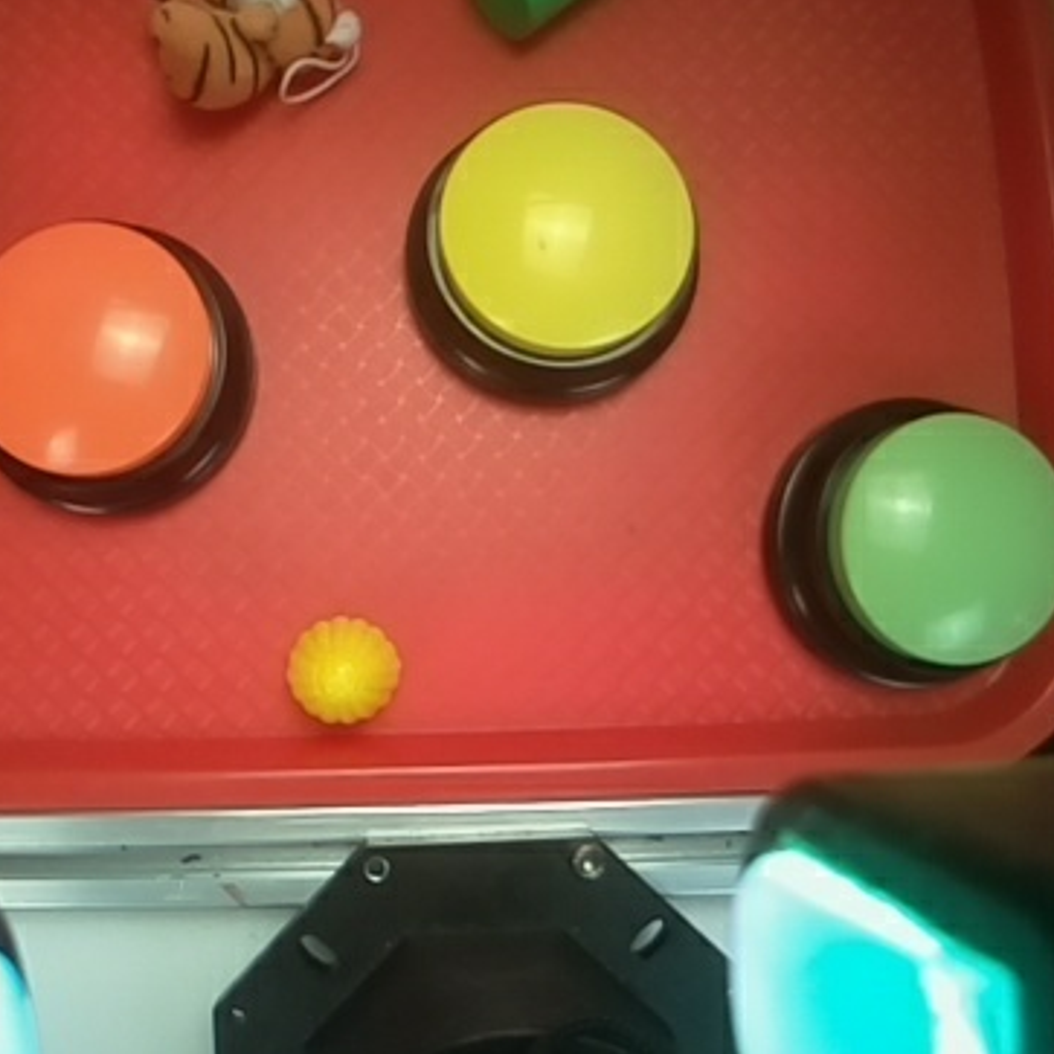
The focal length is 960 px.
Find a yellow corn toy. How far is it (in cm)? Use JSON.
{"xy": [344, 669], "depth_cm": 26.3}
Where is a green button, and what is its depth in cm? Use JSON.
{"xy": [942, 535], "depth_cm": 25.0}
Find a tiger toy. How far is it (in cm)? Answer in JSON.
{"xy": [239, 21], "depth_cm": 25.5}
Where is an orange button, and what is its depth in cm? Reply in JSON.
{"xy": [91, 352], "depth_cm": 24.9}
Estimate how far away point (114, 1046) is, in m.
0.275
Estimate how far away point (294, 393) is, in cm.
28.4
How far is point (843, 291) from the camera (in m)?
0.286
